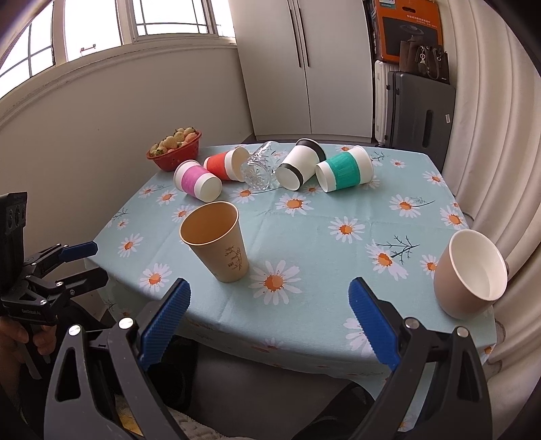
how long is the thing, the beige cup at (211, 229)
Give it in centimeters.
Approx. 9.9 centimeters.
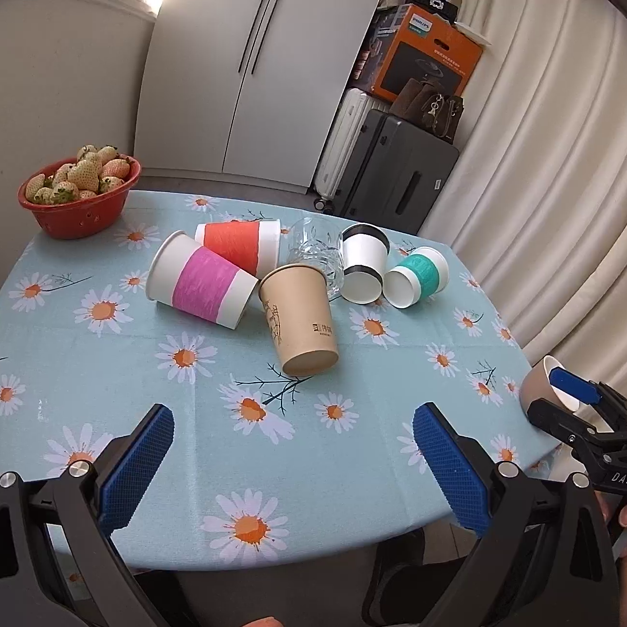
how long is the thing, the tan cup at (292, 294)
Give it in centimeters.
Approx. 10.3 centimeters.
